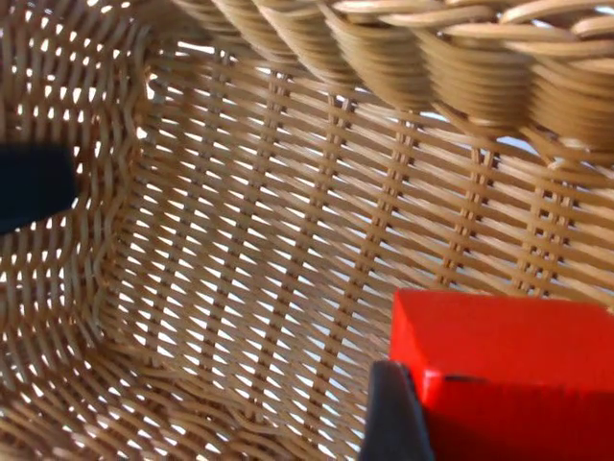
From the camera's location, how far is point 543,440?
10.1cm

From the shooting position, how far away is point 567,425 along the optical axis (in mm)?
100

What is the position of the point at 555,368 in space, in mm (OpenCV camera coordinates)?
(44, 22, 105)

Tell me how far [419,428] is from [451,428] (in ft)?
0.044

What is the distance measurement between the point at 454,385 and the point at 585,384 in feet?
0.072

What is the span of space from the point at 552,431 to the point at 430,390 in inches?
0.86

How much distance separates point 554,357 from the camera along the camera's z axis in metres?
0.110

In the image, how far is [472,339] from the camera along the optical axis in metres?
0.114

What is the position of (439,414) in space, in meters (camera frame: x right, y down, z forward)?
(0.023, 0.029, 0.101)

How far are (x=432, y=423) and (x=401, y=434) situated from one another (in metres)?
0.014

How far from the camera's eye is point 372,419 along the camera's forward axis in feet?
0.307

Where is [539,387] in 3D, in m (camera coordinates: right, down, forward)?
(0.039, 0.024, 0.099)

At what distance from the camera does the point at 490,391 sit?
100mm

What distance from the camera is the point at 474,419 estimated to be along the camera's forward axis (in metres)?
0.101

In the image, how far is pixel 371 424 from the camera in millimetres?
92

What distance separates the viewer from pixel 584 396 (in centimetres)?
9.8

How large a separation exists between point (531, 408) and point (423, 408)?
0.71 inches
